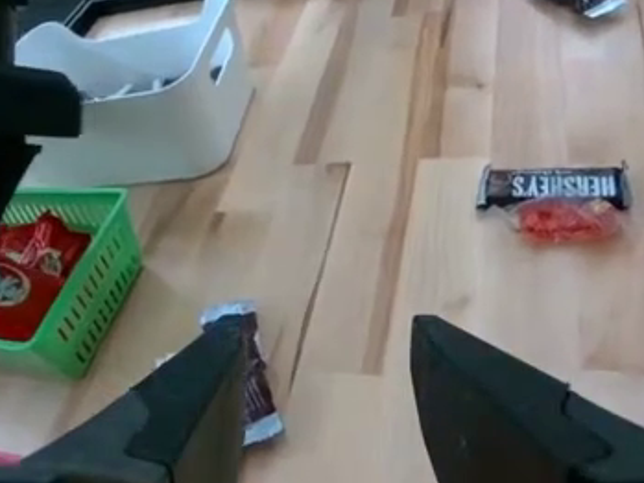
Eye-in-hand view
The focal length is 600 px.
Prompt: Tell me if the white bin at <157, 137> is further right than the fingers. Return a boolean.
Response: False

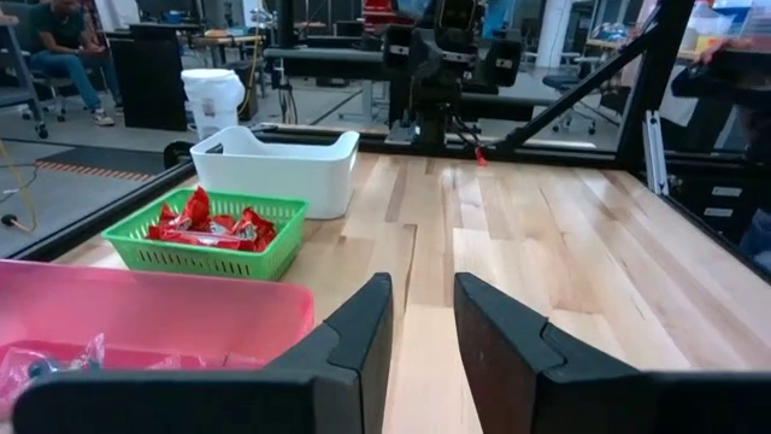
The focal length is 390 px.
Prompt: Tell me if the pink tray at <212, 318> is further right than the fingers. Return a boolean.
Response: False

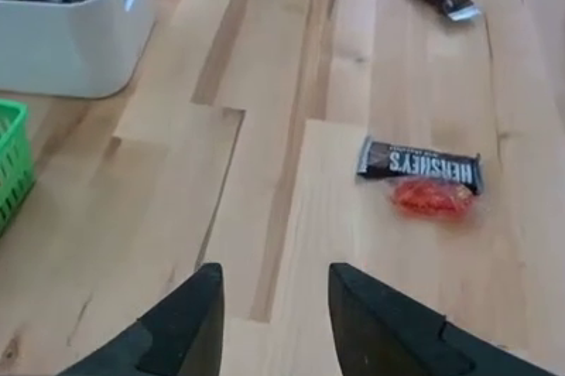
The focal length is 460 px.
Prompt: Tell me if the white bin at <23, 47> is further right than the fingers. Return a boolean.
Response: False

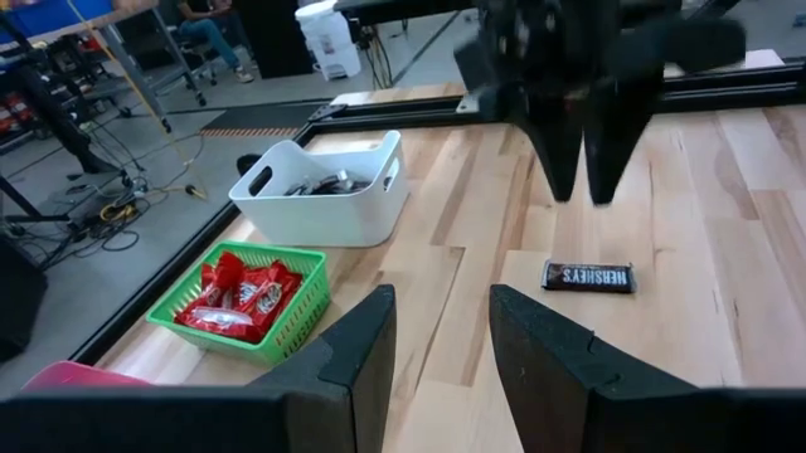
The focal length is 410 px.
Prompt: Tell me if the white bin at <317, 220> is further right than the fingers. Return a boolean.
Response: False

